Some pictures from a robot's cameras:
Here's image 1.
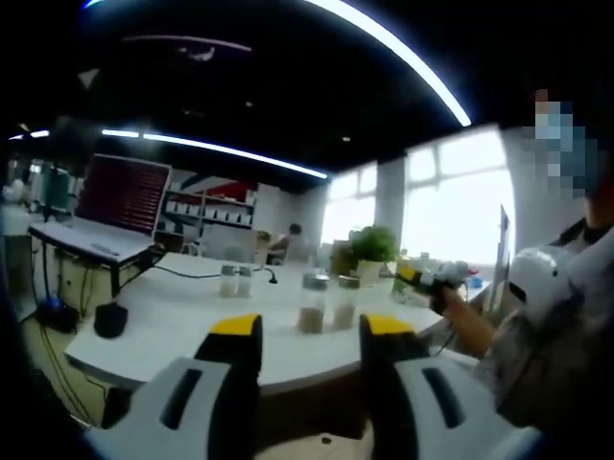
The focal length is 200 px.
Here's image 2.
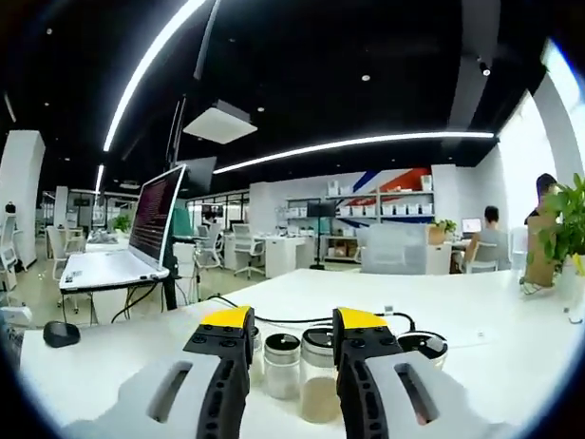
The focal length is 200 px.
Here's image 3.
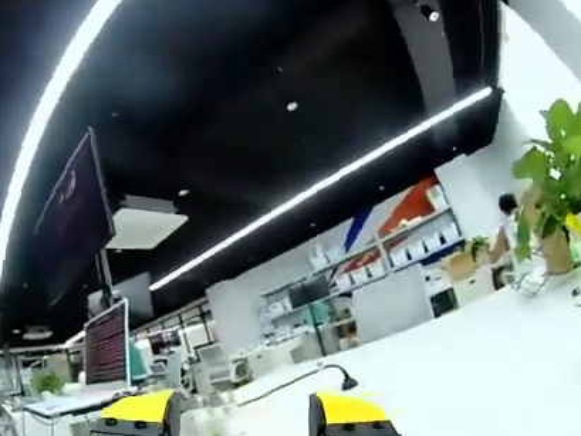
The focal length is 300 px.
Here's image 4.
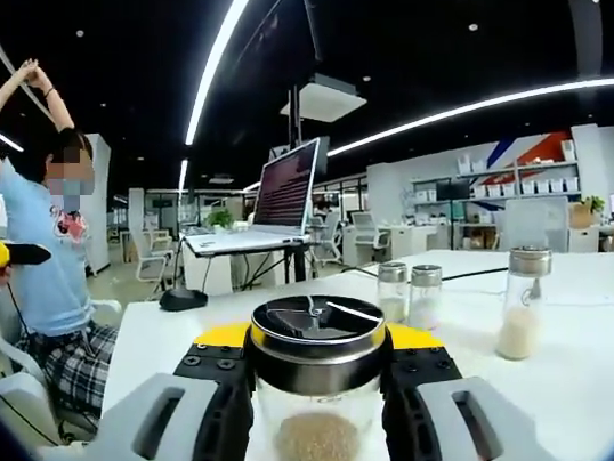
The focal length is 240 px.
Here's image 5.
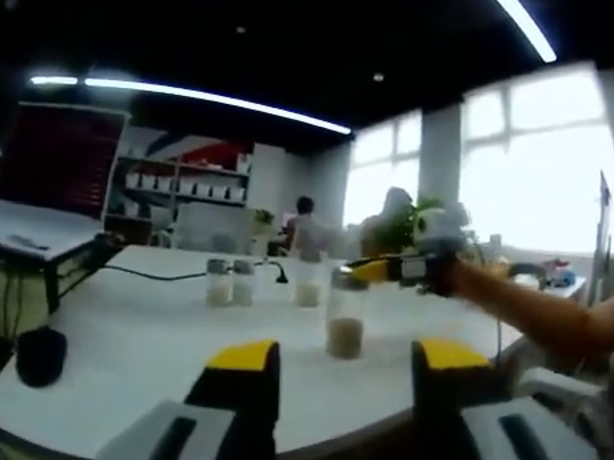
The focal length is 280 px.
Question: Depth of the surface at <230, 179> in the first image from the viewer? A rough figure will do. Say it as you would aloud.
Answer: five hundred twenty-two centimetres

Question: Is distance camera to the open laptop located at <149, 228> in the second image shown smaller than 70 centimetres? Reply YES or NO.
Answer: YES

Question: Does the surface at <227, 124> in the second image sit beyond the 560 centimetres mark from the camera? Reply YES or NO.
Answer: NO

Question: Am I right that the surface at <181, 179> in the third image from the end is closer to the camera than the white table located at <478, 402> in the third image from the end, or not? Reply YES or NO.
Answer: NO

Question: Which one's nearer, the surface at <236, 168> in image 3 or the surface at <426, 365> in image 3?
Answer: the surface at <426, 365> in image 3

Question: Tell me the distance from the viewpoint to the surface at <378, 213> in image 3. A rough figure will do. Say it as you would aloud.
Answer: five hundred thirty-nine centimetres

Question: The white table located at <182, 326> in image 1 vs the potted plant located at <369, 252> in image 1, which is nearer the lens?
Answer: the white table

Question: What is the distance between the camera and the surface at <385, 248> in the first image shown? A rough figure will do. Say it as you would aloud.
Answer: one hundred eighteen centimetres

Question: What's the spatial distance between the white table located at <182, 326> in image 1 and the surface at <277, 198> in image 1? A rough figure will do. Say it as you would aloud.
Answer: five hundred seventy centimetres

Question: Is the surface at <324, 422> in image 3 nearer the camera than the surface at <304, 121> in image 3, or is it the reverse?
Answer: the surface at <324, 422> in image 3

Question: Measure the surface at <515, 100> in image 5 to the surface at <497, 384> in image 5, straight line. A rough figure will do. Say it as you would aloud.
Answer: three hundred fifteen centimetres

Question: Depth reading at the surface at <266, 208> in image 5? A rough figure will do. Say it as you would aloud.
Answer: five hundred forty-seven centimetres

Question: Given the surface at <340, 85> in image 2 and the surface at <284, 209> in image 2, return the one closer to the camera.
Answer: the surface at <340, 85> in image 2

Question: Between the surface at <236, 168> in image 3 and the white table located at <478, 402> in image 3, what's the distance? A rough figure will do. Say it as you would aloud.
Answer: three hundred forty-eight centimetres

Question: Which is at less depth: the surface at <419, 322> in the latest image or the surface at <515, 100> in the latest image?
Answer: the surface at <419, 322> in the latest image

